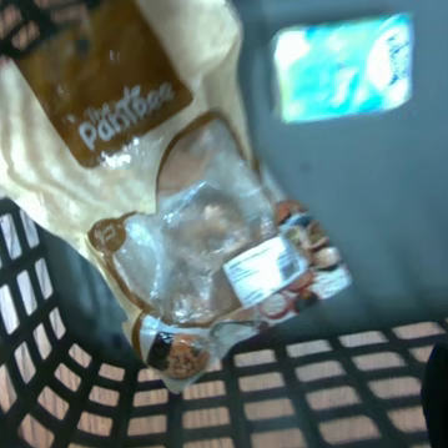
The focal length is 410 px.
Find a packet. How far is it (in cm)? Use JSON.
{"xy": [100, 126], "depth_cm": 21.0}
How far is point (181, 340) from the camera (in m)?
0.266
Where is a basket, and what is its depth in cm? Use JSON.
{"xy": [436, 185], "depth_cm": 27.0}
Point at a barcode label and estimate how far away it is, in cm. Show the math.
Position in the image: (261, 272)
Opposite edges: (233, 287), (296, 252)
Size in pixels = sqrt((296 - 233)**2 + (287 - 252)**2) = 72 px
Physical size ~ 4.6 cm
Depth = focal length * physical size / size in pixels = 410 * 4.6 / 72 = 26.2 cm
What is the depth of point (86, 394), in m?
0.249
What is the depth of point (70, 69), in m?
0.206
